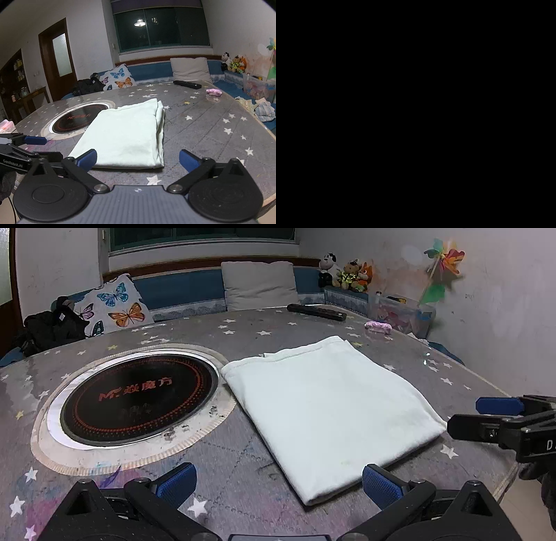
What depth would a depth sensor at the camera report for point [34, 74]? The estimated depth of point [34, 74] from the camera is 2.23 m.
Quick one: depth of the garment at [128, 134]? The garment at [128, 134] has a depth from the camera of 0.25 m.
Would point [205, 121] be more than 0.2 m from the camera in this shot? yes
Please report how much more distance separates the camera from point [41, 106] than from point [165, 12]. Point [41, 106] sits deeper in the scene than point [165, 12], by 0.57 m.
How far is the garment at [128, 134] from point [36, 67]? Straight-line distance, the garment at [128, 134] to point [36, 67]: 3.36 m.
Distance of point [235, 105] from the lens? Measured from the camera, point [235, 105] is 0.33 m away.
Please report how much more distance separates the camera from point [36, 67] than from point [131, 94]. Compared with point [131, 94], point [36, 67] is farther from the lens by 1.55 m.
